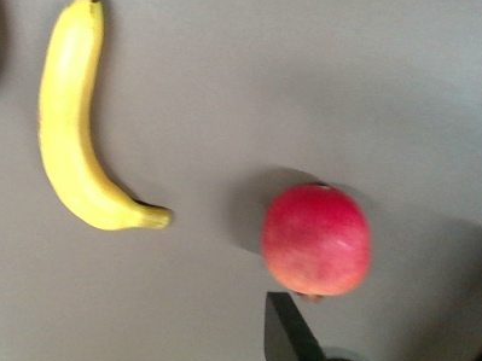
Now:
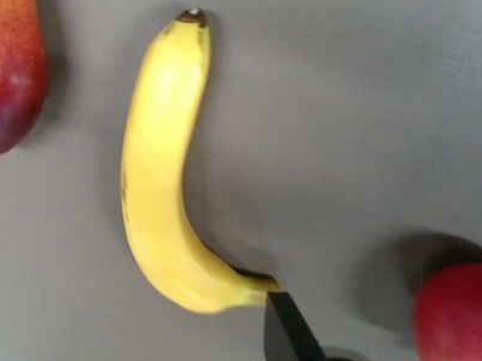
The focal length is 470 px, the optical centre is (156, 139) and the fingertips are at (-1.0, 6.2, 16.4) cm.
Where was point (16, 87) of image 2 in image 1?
out of view
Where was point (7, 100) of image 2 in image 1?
out of view
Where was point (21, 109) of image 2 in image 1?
out of view
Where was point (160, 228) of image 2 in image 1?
[68, 156]
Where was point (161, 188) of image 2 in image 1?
[66, 123]
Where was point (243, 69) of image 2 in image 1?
[131, 39]
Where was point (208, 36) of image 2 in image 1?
[99, 9]
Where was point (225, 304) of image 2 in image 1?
[124, 225]
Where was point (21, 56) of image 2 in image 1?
out of view
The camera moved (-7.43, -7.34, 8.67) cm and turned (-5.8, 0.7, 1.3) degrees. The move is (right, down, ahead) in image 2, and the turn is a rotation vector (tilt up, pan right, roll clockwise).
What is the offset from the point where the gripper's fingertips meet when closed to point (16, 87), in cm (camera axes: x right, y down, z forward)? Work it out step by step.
In image 1: out of view, so can't triangulate
Depth ≈ 24.1 cm
Right of the camera = (x - centre x) * depth / focal length = (16 - 156) * 24.1 / 470 = -7.2 cm
Down from the camera = (y - centre y) * depth / focal length = (87 - 139) * 24.1 / 470 = -2.7 cm
Offset = (right, down, depth) - fingertips = (-7.2, -2.7, 24.1) - (-1.0, 6.2, 16.4) = (-6.2, -8.9, 7.7) cm
If I closed now, would that point be between the fingertips? no
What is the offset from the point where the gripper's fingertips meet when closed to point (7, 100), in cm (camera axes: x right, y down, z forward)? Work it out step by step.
In image 1: out of view, so can't triangulate
Depth ≈ 24.1 cm
Right of the camera = (x - centre x) * depth / focal length = (7 - 156) * 24.1 / 470 = -7.6 cm
Down from the camera = (y - centre y) * depth / focal length = (100 - 139) * 24.1 / 470 = -2.0 cm
Offset = (right, down, depth) - fingertips = (-7.6, -2.0, 24.1) - (-1.0, 6.2, 16.4) = (-6.6, -8.2, 7.7) cm
If I closed now, would that point be between the fingertips? no
